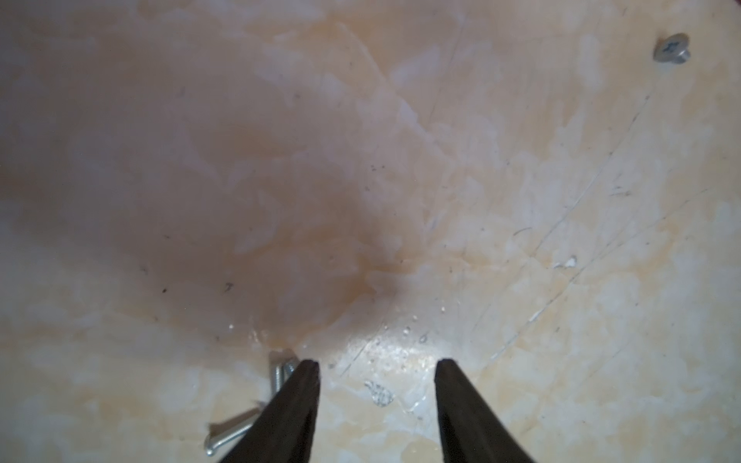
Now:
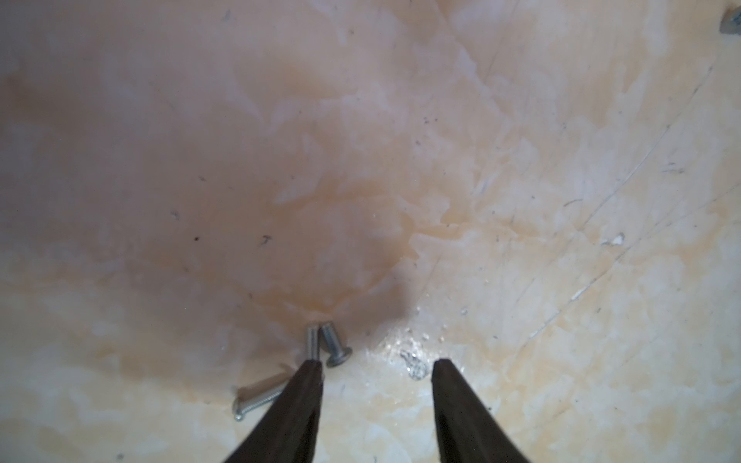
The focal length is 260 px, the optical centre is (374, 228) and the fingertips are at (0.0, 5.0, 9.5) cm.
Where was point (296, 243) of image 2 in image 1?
[257, 288]
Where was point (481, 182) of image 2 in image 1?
[431, 219]
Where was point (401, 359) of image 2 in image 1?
[365, 388]
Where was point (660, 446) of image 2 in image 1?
[633, 455]
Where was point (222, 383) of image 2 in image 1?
[196, 420]
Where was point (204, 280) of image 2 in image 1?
[173, 328]
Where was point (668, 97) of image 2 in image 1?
[608, 127]
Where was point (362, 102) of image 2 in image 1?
[312, 156]
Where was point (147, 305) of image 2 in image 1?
[121, 353]
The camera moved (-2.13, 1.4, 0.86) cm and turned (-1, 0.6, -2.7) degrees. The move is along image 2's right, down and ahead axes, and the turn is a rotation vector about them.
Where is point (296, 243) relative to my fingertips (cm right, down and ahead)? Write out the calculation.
Same point in image 1: (257, 288)
Lens distortion: small
Corrected for the turn = (257, 288) rotated by (1, -0.6, 2.7) degrees = (252, 278)
Shift in x = 252 - 296 = -44 px
Pixels from centre = 252 - 374 = -122 px
Depth = (focal length * move right - pixels from centre * move ahead) / shift = (260 * (-2.13) - (-122) * 0.86) / (-44) = (-553.8 - (-104.92)) / (-44) = -448.88 / (-44) = 10.2 cm
Right of the camera = (x - centre x) * depth / focal length = (296 - 374) * 10.2 / 260 = -3.1 cm
Down from the camera = (y - centre y) * depth / focal length = (243 - 228) * 10.2 / 260 = 0.6 cm
Offset = (right, down, depth) - fingertips = (-3.1, 0.6, 10.2) - (0.0, 5.0, 9.5) = (-3.1, -4.4, 0.7) cm
Between the fingers? no
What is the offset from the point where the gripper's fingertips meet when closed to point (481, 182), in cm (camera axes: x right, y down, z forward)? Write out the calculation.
Same point in image 1: (431, 219)
Lens distortion: small
Corrected for the turn = (431, 219) rotated by (1, -0.6, 2.7) degrees = (429, 217)
Shift in x = 429 - 481 = -52 px
Pixels from centre = 429 - 374 = 55 px
Depth = (focal length * move right - pixels from centre * move ahead) / shift = (260 * (-2.13) - 55 * 0.86) / (-52) = (-553.8 - 47.3) / (-52) = -601.1 / (-52) = 11.6 cm
Right of the camera: about 4.8 cm
Down from the camera: about -1.9 cm
Offset = (right, down, depth) - fingertips = (4.8, -1.9, 11.6) - (0.0, 5.0, 9.5) = (4.8, -6.9, 2.1) cm
Between the fingers? no
